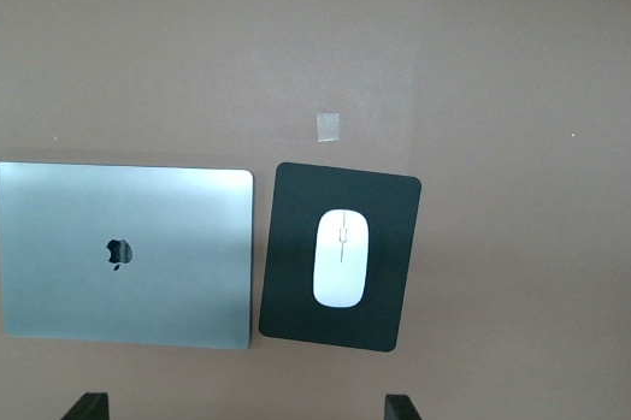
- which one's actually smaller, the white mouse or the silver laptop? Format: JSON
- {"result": "white mouse"}
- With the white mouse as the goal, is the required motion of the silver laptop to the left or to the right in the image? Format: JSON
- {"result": "right"}
